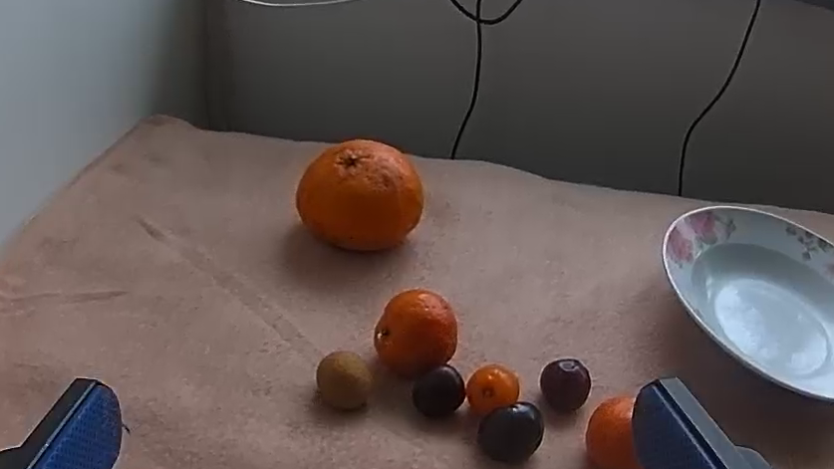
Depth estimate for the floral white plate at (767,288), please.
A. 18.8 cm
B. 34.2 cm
B
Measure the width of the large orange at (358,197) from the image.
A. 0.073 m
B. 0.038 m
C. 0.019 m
A
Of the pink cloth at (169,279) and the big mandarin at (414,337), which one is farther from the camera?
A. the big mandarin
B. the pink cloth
B
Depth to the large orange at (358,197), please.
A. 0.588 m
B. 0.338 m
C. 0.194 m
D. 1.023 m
B
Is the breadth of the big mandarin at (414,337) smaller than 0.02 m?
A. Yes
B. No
B
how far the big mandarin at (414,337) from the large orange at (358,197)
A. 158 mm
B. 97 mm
B
